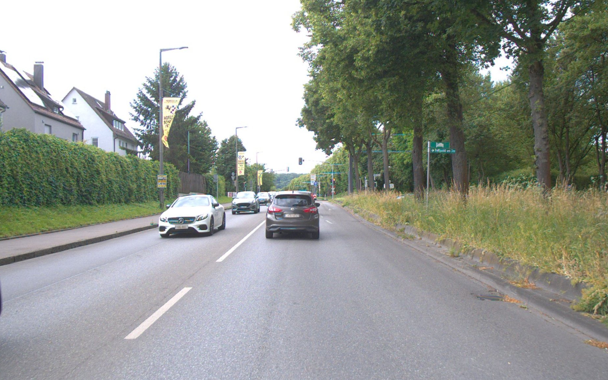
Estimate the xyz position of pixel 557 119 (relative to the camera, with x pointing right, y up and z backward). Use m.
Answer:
(17.29, 4.56, -35.79)

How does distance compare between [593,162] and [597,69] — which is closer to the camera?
[597,69]

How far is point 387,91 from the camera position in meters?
18.5

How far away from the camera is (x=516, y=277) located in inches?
332

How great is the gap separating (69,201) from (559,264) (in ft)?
78.6

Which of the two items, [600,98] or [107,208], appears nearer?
[107,208]

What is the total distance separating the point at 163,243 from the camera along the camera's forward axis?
16835 mm

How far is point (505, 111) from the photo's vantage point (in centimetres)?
4357

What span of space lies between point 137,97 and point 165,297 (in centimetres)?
5483

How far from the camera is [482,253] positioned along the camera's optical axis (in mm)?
10811

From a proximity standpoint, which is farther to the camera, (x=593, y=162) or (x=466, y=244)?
(x=593, y=162)

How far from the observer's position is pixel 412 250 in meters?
14.1

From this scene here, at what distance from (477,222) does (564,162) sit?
103 ft

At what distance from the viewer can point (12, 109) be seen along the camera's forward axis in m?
45.9

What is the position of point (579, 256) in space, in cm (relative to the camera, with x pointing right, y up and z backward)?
(372, -86, -711)

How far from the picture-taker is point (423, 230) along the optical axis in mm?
15887

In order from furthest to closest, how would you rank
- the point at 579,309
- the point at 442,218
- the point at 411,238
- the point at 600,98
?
the point at 600,98 → the point at 411,238 → the point at 442,218 → the point at 579,309

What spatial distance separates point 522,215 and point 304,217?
783cm

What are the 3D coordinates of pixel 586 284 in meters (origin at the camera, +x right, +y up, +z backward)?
(3.70, -1.18, -6.89)

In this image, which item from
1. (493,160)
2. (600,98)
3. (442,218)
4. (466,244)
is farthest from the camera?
(493,160)

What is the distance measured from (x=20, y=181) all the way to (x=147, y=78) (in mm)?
39971

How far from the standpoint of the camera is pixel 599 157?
35.2 meters

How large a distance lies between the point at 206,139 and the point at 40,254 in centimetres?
6076
